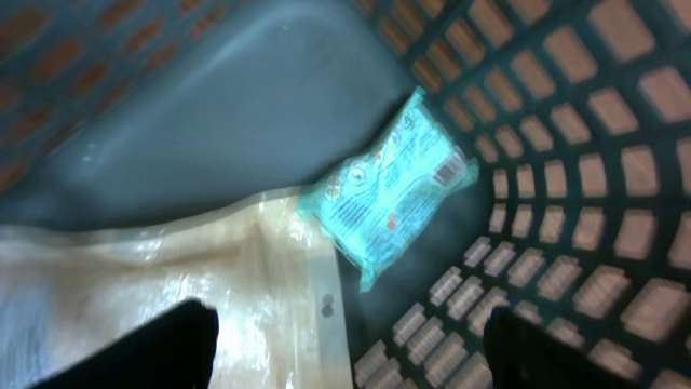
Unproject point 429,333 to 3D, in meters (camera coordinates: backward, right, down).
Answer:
(-0.213, 0.050, 0.084)

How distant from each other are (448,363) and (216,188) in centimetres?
17.6

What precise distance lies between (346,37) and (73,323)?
0.241 meters

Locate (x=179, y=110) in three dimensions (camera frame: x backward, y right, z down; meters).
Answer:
(-0.228, -0.109, -0.055)

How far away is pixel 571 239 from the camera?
7.30 inches

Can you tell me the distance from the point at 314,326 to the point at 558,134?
181 mm

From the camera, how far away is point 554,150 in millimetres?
197

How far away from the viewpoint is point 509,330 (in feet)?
0.268

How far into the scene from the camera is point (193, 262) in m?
0.210

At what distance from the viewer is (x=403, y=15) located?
21.3cm

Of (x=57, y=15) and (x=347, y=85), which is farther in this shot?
(x=347, y=85)

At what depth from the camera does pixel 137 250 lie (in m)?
0.204

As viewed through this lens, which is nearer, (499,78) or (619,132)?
(619,132)

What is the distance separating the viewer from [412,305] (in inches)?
9.68

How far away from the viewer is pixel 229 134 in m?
0.234

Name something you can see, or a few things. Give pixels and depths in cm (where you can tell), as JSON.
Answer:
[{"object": "grey plastic lattice basket", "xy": [561, 129], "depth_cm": 18.4}, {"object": "clear crinkled plastic packet", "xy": [161, 282]}, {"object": "small teal foil-wrapped packet", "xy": [393, 185], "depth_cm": 23.0}]

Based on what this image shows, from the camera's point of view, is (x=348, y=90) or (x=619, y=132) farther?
(x=348, y=90)

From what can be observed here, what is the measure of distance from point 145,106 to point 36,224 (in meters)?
0.096
